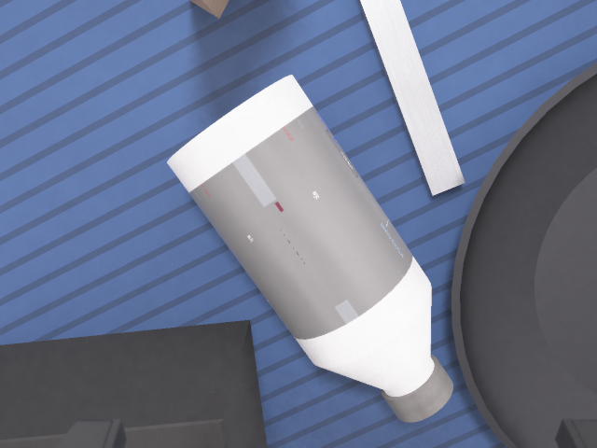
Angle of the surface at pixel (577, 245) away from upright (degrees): 90
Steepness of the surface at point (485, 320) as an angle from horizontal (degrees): 26
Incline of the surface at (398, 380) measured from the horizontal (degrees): 33
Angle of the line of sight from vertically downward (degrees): 11
